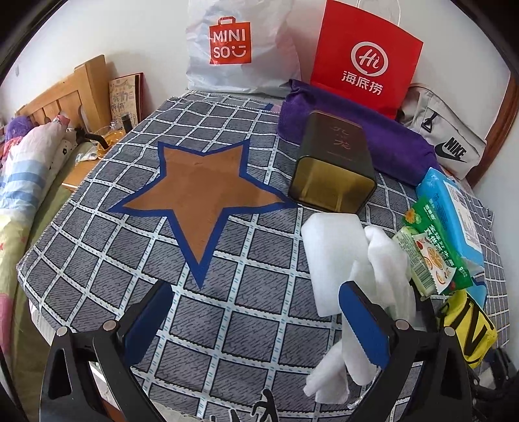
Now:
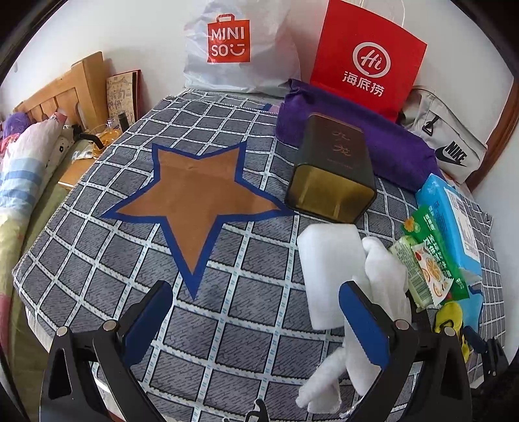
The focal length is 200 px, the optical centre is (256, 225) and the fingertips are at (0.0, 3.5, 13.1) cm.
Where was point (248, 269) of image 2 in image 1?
[254, 258]
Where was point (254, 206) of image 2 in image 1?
[259, 199]
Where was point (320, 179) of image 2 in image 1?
[322, 171]
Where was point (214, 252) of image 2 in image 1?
[221, 242]
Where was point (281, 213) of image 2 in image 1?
[285, 206]
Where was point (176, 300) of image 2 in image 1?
[183, 289]
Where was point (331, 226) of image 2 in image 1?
[334, 215]
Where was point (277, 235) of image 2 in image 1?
[281, 227]
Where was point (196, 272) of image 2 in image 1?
[203, 261]
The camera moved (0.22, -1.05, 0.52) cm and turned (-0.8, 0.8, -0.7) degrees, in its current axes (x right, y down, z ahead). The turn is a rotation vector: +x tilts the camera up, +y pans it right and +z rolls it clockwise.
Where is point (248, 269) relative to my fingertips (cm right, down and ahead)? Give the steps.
In image 1: (254, 258)
Lens distortion: small
With the camera's turn undone = (254, 258) rotated by (0.8, -0.8, 0.7) degrees = (251, 255)
Shift in y = 255 - 269 = -14 px
Pixels from centre = 255 - 225 = 30 px
Depth = (focal length * move down - pixels from centre * move ahead) / shift = (200 * (-1.05) - 30 * 0.52) / (-14) = (-210 - 15.6) / (-14) = -225.6 / (-14) = 16.1 cm
Right of the camera = (x - centre x) * depth / focal length = (248 - 256) * 16.1 / 200 = -0.6 cm
Down from the camera = (y - centre y) * depth / focal length = (269 - 225) * 16.1 / 200 = 3.5 cm
Offset = (right, down, depth) - fingertips = (-0.6, 3.5, 16.1) - (0.0, 3.5, 13.1) = (-0.6, 0.0, 3.0) cm
Is that point where the fingertips would close? no
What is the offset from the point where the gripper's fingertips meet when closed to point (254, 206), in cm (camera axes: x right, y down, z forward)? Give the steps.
In image 1: (259, 199)
Lens distortion: small
With the camera's turn undone = (259, 199) rotated by (0.8, -0.8, 0.7) degrees = (257, 196)
Shift in y = 196 - 206 = -10 px
Pixels from centre = 196 - 225 = -29 px
Depth = (focal length * move down - pixels from centre * move ahead) / shift = (200 * (-1.05) - (-29) * 0.52) / (-10) = (-210 - (-15.08)) / (-10) = -194.92 / (-10) = 19.5 cm
Right of the camera = (x - centre x) * depth / focal length = (254 - 256) * 19.5 / 200 = -0.2 cm
Down from the camera = (y - centre y) * depth / focal length = (206 - 225) * 19.5 / 200 = -1.9 cm
Offset = (right, down, depth) - fingertips = (-0.2, -1.9, 19.5) - (0.0, 3.5, 13.1) = (-0.2, -5.4, 6.4) cm
Is that point where the fingertips would close? no
